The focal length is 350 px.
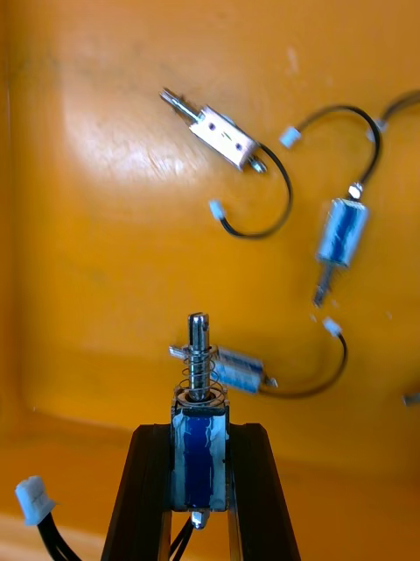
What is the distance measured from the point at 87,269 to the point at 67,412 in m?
0.098

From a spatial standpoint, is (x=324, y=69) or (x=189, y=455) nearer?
(x=189, y=455)

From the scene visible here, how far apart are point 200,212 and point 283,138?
5.3cm

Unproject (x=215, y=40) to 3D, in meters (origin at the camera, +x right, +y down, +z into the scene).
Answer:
(0.007, -0.109, 0.161)

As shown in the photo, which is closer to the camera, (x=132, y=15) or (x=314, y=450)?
(x=132, y=15)

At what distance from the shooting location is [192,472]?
0.093 meters

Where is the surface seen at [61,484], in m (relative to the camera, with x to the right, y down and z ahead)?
(-0.076, 0.115, 0.184)

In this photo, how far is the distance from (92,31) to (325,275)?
16.6cm

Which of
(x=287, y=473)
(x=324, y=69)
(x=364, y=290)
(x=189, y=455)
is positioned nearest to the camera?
(x=189, y=455)

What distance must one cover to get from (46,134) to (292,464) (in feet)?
0.773

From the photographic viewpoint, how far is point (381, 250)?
0.566ft

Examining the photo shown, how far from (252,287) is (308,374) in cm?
6.0

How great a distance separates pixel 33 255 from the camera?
199mm

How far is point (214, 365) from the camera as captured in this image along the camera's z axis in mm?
186

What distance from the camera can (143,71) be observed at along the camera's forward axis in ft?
0.551

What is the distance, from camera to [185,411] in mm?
96

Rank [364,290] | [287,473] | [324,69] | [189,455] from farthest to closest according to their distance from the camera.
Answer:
[287,473] → [364,290] → [324,69] → [189,455]

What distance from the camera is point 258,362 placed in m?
0.194

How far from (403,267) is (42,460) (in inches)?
8.89

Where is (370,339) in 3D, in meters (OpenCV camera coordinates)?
(0.091, 0.036, 0.184)

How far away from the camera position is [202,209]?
180 millimetres

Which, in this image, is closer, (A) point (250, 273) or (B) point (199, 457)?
(B) point (199, 457)

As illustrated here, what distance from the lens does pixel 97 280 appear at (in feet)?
0.646
